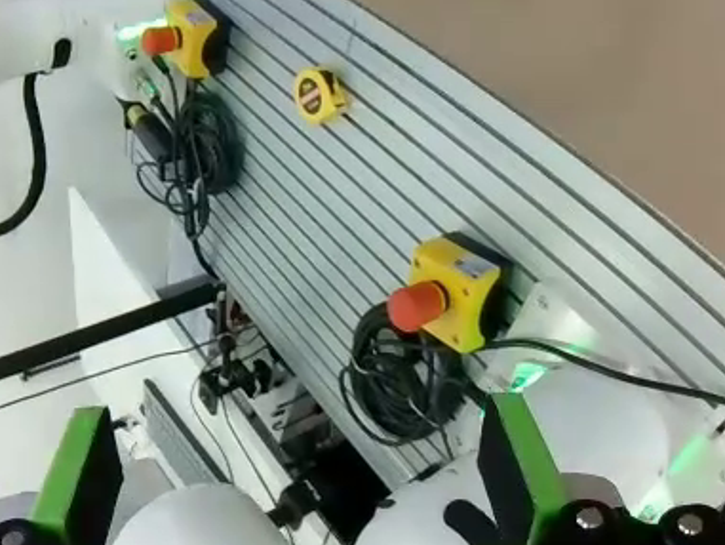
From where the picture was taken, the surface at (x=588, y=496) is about 11.3 cm away.
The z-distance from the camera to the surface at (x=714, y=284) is 45.7 cm.
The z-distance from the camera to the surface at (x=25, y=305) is 230.8 cm.
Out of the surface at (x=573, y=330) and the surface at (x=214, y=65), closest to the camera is the surface at (x=573, y=330).
